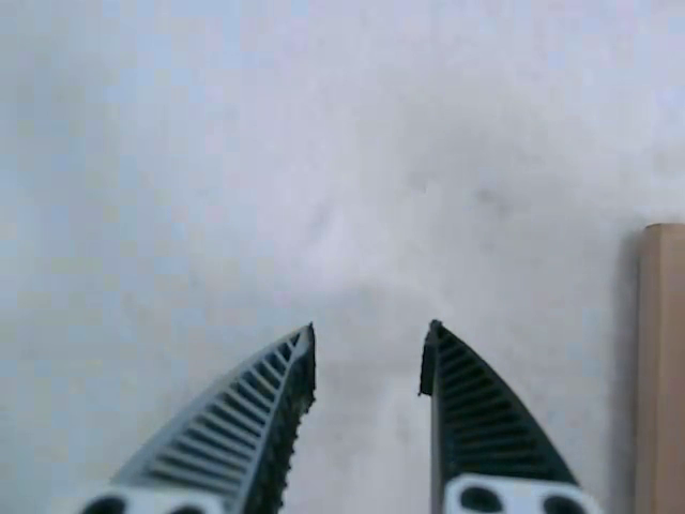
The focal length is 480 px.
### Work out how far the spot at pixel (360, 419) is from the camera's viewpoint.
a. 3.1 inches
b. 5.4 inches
b. 5.4 inches

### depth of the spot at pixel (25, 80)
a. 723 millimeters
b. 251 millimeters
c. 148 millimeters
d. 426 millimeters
c. 148 millimeters

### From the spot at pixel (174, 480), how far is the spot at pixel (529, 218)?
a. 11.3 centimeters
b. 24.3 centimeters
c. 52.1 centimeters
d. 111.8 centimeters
a. 11.3 centimeters

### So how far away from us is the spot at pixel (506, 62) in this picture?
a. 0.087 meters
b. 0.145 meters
b. 0.145 meters

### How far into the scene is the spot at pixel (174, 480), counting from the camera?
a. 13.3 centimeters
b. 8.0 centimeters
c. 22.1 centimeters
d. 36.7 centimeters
b. 8.0 centimeters

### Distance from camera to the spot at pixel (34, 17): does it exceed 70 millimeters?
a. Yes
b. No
a. Yes

